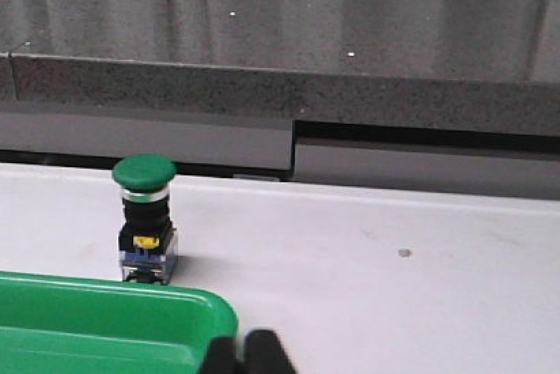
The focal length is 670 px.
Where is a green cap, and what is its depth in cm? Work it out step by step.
Pixel: (142, 170)
Edges: (113, 172), (174, 172)
Size in the image = 174 - 113 = 61 px
Real size ≈ 3.6 cm
Depth = focal length × real size / size in the image = 670 × 3.6 / 61 = 39.5 cm
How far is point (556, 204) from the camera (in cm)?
52.5
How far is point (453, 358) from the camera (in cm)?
37.3
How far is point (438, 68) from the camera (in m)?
0.508
